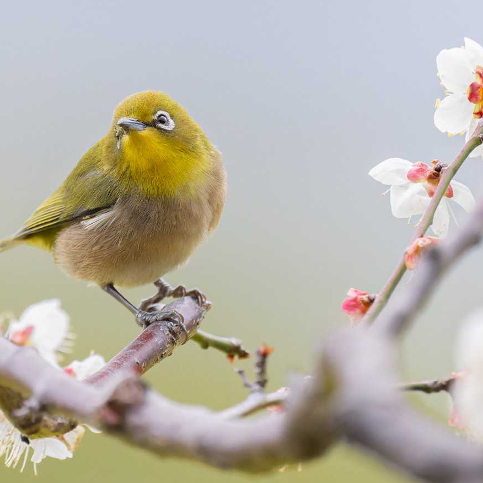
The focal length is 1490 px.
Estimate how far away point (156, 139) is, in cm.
43.6
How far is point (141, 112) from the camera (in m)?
0.44
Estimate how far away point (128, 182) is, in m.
0.44
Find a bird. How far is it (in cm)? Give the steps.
Position in the image: (133, 203)
Endpoints: (79, 278), (192, 120)
Size in the image = sqrt((192 - 79)**2 + (278 - 120)**2) = 194 px
Real size ~ 5.7 cm
Depth = focal length * real size / size in the image = 1490 * 5.7 / 194 = 43.8 cm
